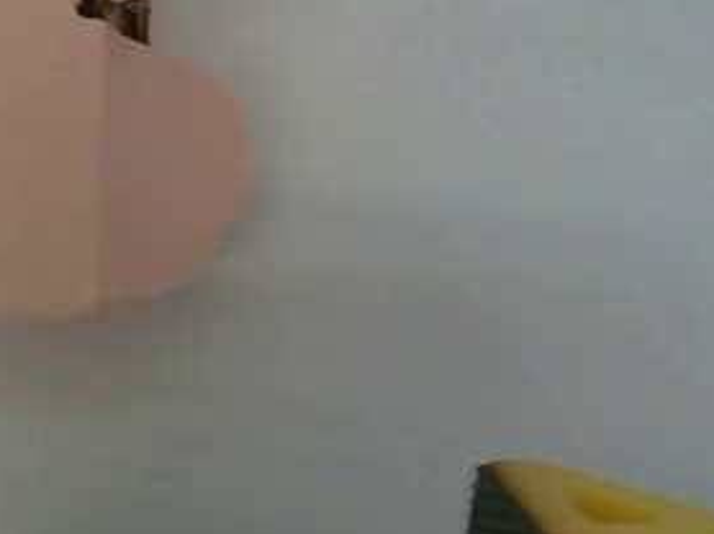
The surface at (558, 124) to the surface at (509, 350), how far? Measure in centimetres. I'd say 4.1 centimetres.
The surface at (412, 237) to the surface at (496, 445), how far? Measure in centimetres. I'd say 3.4 centimetres.
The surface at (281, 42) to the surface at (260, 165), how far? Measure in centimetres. I'd say 2.4 centimetres.
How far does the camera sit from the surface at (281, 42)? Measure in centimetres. Its depth is about 17.5 centimetres.
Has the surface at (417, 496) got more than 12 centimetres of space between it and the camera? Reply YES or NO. YES
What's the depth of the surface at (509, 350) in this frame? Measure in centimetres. Estimated at 16.4 centimetres.
